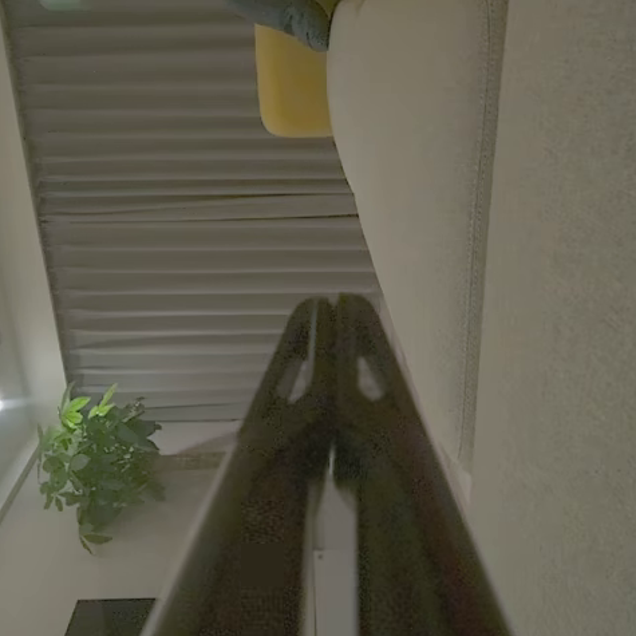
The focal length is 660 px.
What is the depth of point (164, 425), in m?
4.322
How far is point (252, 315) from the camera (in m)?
4.175
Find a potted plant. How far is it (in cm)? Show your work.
Pixel: (101, 459)
Opposite edges: (44, 502), (146, 419)
Apparent span = sqrt((146 - 44)^2 + (502 - 419)^2) = 132 px
Actual span: about 68.0 cm
Distance = focal length * actual span / apparent span = 660 * 68.0 / 132 = 340.0 cm
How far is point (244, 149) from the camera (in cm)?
381.4
